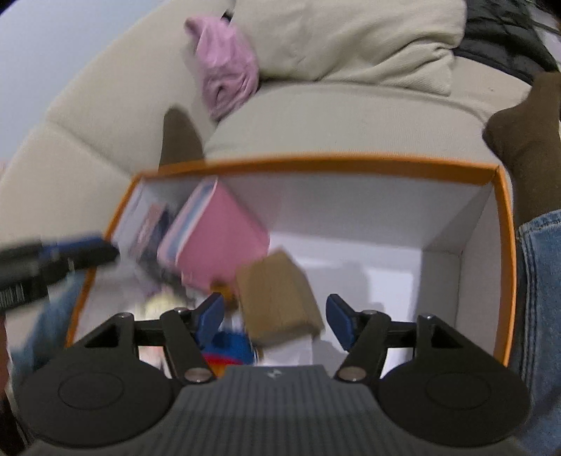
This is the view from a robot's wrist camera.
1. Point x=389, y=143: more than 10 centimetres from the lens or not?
Yep
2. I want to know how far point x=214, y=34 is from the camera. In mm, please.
About 363 millimetres.
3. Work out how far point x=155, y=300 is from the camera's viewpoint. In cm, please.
Approximately 22.5 centimetres.
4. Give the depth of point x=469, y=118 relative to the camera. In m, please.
Close to 0.239 metres.
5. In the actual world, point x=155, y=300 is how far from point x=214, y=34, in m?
About 0.442 metres.
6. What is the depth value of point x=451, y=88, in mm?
Roughly 257 millimetres.
